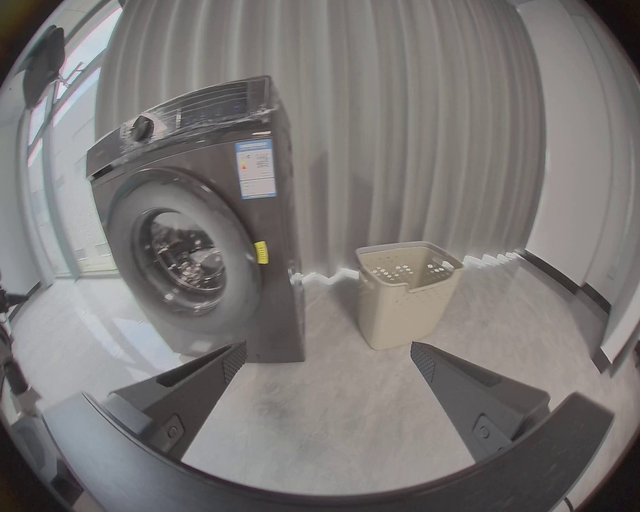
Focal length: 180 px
Of the surface at column 193, row 217 and the surface at column 453, row 348, the camera is closer to the surface at column 193, row 217.
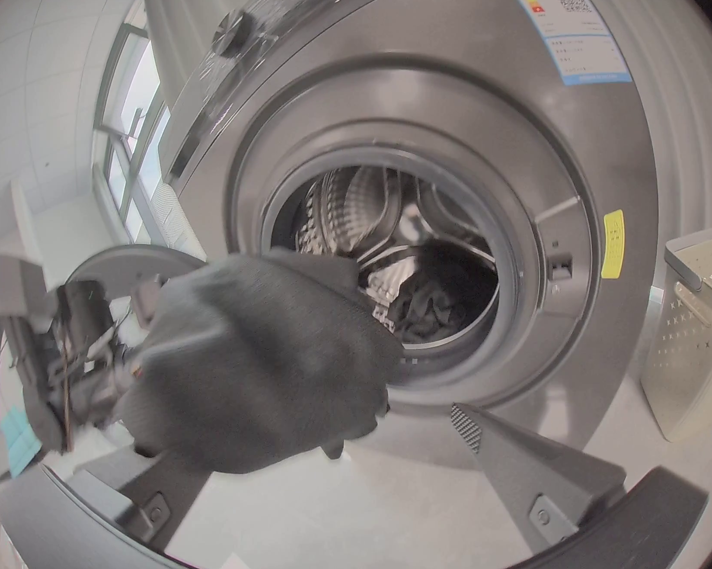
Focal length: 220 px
Of the surface at column 446, row 433 and the surface at column 274, row 116, the camera is closer to the surface at column 274, row 116.
